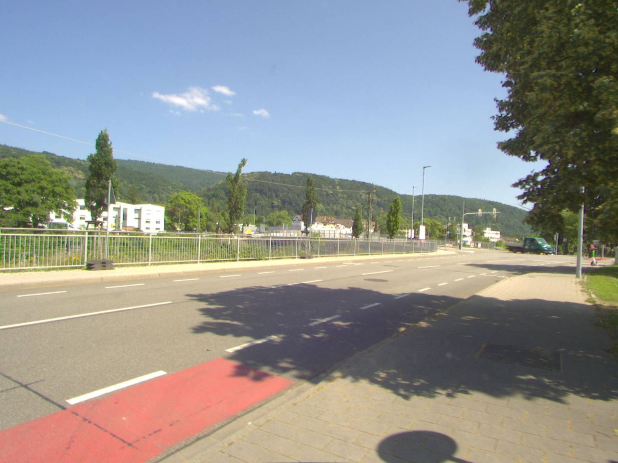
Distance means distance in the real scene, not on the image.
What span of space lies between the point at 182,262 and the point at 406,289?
379 inches

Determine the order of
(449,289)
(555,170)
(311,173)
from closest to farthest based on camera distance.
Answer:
(555,170)
(449,289)
(311,173)

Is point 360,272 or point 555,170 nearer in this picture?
point 555,170

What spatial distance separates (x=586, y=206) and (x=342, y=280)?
30.7 feet

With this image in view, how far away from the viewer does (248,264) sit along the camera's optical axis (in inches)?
681

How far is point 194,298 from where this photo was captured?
8334mm

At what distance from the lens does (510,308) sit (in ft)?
26.9

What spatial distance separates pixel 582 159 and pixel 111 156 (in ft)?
51.3

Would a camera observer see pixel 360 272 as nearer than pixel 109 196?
No

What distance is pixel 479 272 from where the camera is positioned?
1914 centimetres

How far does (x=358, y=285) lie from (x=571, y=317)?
584 cm

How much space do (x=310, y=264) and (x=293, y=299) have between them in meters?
11.0

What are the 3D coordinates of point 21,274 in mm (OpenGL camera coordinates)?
(-7999, -1146, -10492)

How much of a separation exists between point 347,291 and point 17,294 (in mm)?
7739

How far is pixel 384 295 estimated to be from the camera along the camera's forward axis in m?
10.1

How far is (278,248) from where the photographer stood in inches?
870

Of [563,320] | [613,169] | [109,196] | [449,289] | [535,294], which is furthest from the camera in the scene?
[109,196]

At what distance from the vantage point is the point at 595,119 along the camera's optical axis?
370 centimetres

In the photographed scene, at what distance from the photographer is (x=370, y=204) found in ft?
178

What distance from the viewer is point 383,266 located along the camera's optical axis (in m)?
19.7

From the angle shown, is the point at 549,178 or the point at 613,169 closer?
the point at 613,169

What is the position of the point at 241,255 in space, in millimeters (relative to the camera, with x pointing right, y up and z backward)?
(-3448, -1185, -19538)

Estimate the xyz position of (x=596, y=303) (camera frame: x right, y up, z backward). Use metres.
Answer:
(6.89, -1.66, -9.08)
